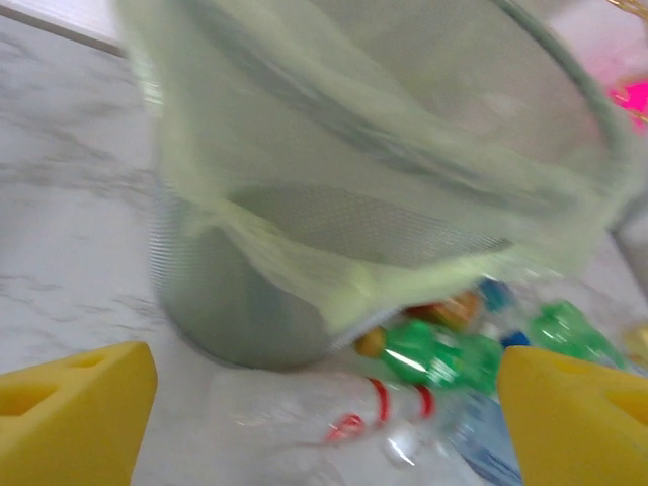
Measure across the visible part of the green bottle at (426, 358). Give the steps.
True span ≈ 5.5 cm
Endpoints: (421, 383), (434, 325)
Span in the image = √((434 − 421)² + (383 − 325)²) = 59 px
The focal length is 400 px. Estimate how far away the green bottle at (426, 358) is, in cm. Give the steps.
Distance = focal length × true span ÷ span in the image = 400 × 5.5 ÷ 59 = 37.3 cm
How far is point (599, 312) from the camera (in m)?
0.615
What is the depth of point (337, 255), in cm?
16.9
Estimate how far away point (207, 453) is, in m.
0.298
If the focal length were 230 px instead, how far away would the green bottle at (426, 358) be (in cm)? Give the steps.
Distance = focal length × true span ÷ span in the image = 230 × 5.5 ÷ 59 = 21.4 cm
